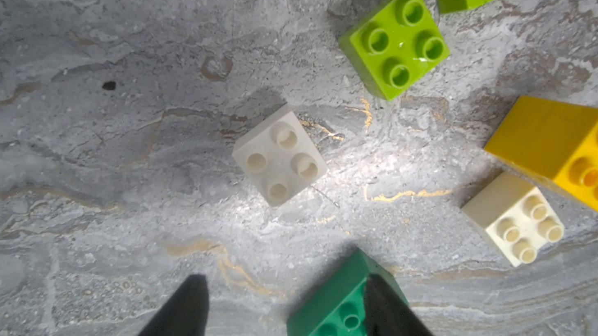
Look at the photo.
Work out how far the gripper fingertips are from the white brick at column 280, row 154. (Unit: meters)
0.050 meters.
